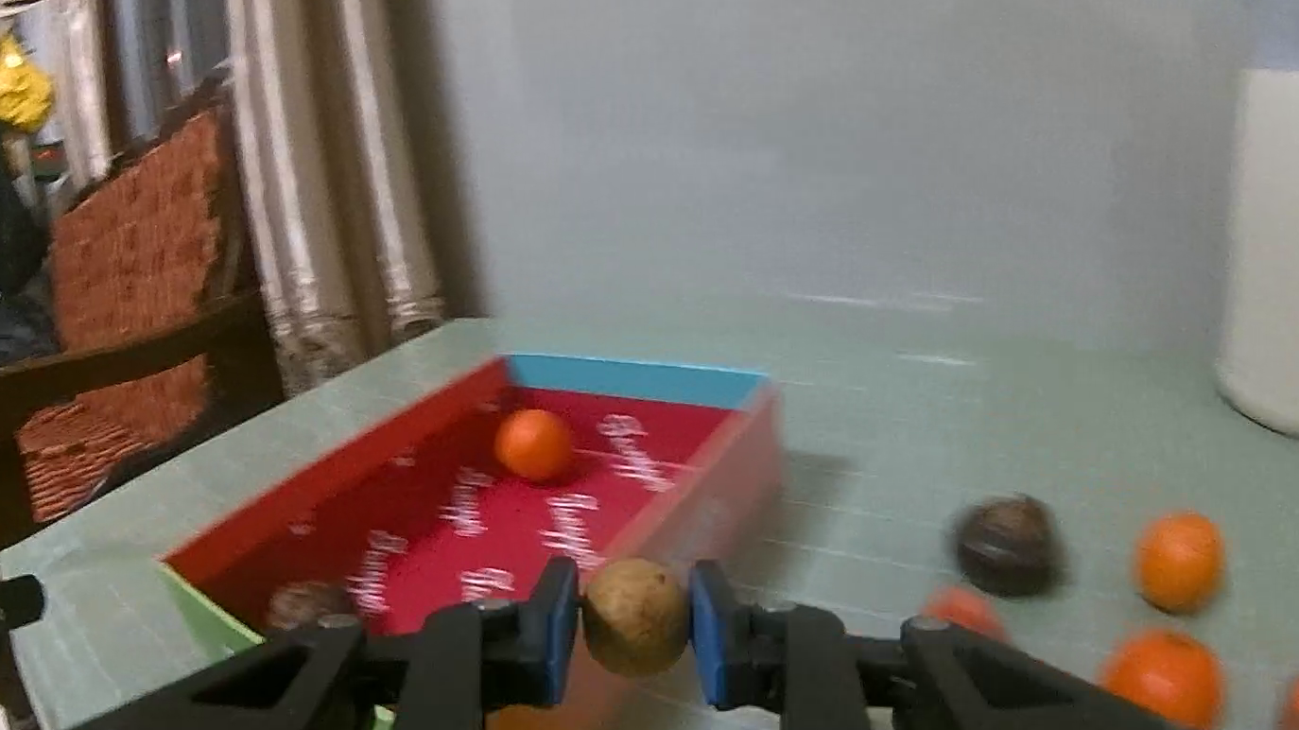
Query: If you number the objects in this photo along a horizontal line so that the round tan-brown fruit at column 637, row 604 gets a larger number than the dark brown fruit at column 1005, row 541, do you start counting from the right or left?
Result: right
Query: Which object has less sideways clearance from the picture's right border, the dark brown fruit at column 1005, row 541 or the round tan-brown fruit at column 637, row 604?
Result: the dark brown fruit
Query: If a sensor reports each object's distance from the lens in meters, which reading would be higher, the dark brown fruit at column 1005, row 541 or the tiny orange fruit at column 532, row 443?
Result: the tiny orange fruit
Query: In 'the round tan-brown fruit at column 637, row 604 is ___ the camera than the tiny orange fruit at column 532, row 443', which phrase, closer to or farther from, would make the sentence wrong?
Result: farther from
